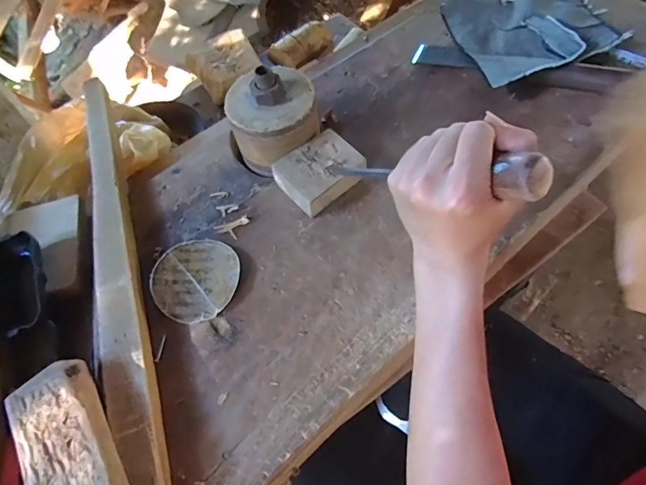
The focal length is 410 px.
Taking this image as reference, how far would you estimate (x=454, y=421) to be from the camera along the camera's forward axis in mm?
293

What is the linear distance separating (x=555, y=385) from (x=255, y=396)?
37.8cm

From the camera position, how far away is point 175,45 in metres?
1.512

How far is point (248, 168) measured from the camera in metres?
0.505

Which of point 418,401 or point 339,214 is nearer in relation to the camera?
point 418,401

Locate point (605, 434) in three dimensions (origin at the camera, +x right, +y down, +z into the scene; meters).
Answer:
(0.327, 0.222, 0.474)

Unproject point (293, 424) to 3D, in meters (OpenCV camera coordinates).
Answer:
(-0.026, 0.158, 0.357)

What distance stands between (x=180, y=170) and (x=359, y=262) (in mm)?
253

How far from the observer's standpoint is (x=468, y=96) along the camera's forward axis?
1.700 feet

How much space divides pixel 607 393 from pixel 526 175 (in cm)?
43.3

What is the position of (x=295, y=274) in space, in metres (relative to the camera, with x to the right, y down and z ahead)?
(-0.028, 0.033, 0.424)

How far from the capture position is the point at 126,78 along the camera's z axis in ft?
5.999

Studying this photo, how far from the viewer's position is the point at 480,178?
255 millimetres

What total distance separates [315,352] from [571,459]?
34.1cm

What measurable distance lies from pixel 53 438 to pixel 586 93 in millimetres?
656

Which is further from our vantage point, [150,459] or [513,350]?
[513,350]

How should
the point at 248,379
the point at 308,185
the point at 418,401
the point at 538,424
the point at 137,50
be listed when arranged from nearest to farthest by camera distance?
1. the point at 418,401
2. the point at 248,379
3. the point at 308,185
4. the point at 538,424
5. the point at 137,50

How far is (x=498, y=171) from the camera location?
0.832 ft

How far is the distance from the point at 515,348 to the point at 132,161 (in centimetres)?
55.3

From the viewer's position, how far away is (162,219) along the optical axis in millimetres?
471

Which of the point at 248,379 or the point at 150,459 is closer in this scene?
the point at 150,459

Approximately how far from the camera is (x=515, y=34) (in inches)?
22.04

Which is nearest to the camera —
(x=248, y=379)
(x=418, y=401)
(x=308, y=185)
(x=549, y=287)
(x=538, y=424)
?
(x=418, y=401)
